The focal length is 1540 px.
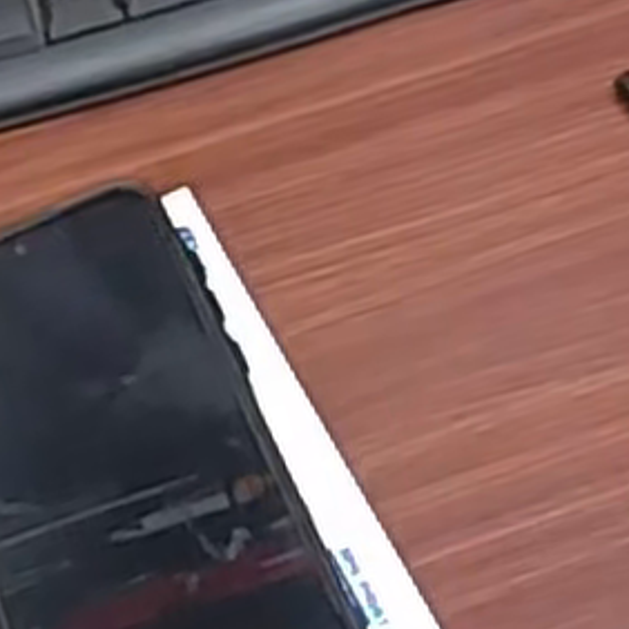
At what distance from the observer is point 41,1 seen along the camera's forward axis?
1.506ft

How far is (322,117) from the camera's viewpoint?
0.44 metres

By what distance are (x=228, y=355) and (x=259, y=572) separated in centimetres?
6.2

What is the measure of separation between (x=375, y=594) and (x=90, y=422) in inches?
3.35

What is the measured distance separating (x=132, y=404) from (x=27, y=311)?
1.62 inches

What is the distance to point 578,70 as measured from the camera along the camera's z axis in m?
0.44

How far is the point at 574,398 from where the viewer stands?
1.298 ft

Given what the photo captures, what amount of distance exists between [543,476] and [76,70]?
0.591 ft

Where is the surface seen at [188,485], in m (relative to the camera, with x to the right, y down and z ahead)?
(-0.031, 0.042, 0.380)

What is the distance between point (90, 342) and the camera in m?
0.40

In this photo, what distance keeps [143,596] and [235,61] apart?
0.555ft

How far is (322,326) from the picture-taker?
0.41 meters

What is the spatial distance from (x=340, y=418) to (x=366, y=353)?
20 millimetres

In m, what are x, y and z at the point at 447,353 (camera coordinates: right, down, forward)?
(0.035, 0.010, 0.406)

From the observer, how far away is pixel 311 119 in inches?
17.47

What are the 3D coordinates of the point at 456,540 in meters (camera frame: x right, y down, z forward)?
(0.035, 0.056, 0.378)

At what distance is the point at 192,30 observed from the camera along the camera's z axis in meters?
0.45

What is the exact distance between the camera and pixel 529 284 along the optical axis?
0.41m
